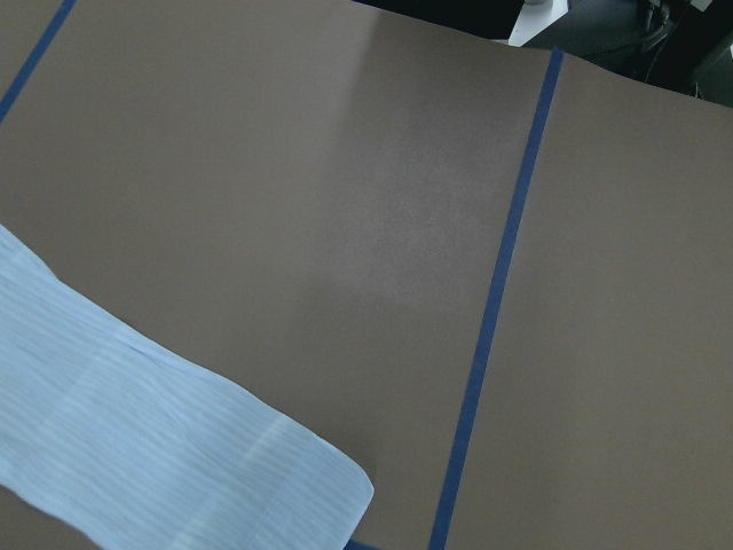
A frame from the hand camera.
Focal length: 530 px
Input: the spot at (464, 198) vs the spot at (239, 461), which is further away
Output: the spot at (464, 198)
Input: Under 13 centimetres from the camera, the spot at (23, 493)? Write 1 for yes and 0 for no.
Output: 0
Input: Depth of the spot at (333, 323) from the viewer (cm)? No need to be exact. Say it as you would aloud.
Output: thirty-seven centimetres
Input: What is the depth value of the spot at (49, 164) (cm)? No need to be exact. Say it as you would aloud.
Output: thirty-nine centimetres
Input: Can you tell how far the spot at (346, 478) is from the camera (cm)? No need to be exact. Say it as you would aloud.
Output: thirty-four centimetres
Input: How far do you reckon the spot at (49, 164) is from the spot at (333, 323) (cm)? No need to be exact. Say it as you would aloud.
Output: twenty-four centimetres
